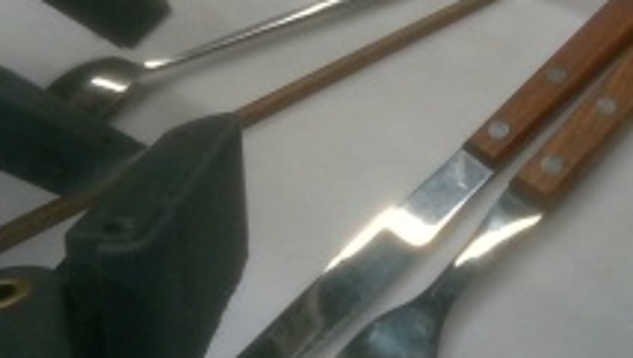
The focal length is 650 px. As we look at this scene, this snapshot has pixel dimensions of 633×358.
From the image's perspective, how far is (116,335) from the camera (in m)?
0.072

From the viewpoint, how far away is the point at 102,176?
0.549 ft

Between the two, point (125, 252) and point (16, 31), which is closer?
point (125, 252)

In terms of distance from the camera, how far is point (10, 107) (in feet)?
0.489

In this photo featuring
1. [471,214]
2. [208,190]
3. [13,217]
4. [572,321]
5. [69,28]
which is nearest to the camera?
[208,190]

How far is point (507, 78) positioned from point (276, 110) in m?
0.079

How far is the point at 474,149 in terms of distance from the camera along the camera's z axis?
18.8 centimetres

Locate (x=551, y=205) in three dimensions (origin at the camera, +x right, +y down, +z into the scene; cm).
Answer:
(6.5, 0.8, 17.3)

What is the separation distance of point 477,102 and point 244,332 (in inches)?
3.95

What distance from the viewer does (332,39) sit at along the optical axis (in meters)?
0.236

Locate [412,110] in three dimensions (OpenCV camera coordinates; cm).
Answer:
(3.2, -2.3, 21.0)

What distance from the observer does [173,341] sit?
77 mm

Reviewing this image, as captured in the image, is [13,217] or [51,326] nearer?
[51,326]

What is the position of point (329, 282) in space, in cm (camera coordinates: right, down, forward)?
(0.4, 2.9, 18.5)

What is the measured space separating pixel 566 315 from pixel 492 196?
3.9 cm

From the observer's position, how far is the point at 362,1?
0.797 feet

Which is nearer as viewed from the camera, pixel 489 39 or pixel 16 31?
pixel 489 39

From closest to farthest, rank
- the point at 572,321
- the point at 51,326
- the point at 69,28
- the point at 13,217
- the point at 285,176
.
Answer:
the point at 51,326 → the point at 572,321 → the point at 285,176 → the point at 13,217 → the point at 69,28

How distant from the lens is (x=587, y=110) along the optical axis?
0.179 meters

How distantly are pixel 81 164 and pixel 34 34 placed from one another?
0.145 m

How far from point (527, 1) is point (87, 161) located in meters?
0.156

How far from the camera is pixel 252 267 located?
0.642 feet
